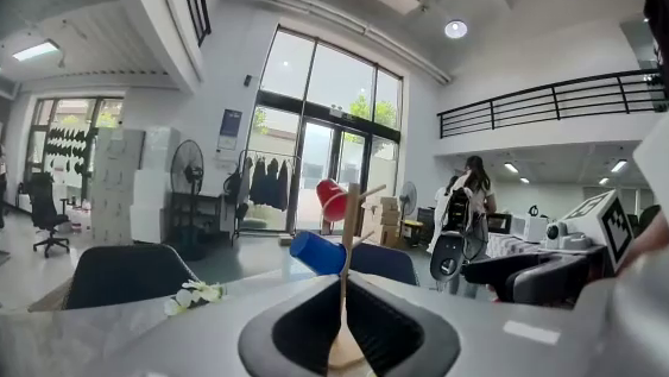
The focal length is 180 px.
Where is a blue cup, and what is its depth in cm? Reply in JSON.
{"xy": [326, 258], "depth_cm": 27.5}
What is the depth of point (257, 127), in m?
3.00
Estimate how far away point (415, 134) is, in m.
4.42
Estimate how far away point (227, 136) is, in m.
2.54
